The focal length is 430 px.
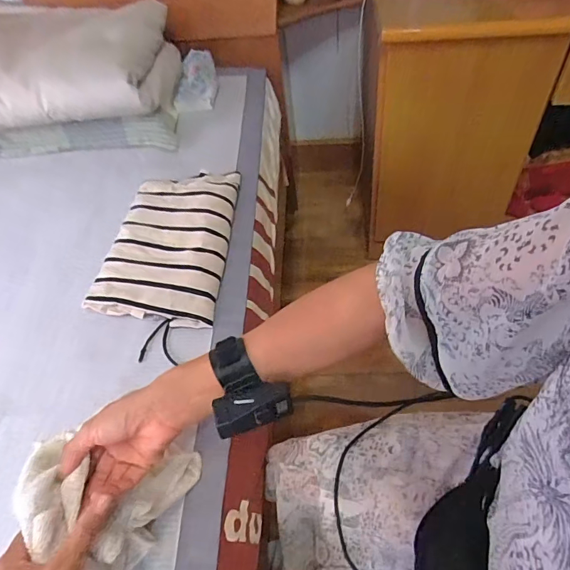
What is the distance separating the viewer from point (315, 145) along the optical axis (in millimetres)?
1589

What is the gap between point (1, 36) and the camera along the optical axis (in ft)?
3.20

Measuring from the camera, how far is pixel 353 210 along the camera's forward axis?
153.6 cm

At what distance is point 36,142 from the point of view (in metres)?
1.03

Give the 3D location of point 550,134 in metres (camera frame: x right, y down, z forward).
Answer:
(0.727, -0.405, 1.134)

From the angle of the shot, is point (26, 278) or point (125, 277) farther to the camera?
point (26, 278)

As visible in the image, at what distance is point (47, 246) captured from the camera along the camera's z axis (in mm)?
871

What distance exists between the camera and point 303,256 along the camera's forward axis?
56.13 inches

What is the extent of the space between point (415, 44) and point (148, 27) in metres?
0.56

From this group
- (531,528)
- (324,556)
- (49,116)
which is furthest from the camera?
(49,116)

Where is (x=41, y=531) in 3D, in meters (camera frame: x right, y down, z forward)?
(-0.205, 0.211, 0.368)

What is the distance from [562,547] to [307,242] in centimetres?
127.0

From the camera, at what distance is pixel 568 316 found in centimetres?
26.6

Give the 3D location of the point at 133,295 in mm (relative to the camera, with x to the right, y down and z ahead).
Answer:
(-238, 21, 710)

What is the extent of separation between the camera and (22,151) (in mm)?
1045

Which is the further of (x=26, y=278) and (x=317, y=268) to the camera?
(x=317, y=268)

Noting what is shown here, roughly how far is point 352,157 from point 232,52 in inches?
23.46

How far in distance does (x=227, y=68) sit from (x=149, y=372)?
0.86 m

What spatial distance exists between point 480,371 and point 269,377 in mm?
189

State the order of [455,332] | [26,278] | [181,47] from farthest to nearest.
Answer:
[181,47], [26,278], [455,332]

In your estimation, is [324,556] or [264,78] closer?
[324,556]

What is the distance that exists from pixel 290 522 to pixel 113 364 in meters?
0.37

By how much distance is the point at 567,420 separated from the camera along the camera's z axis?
246mm
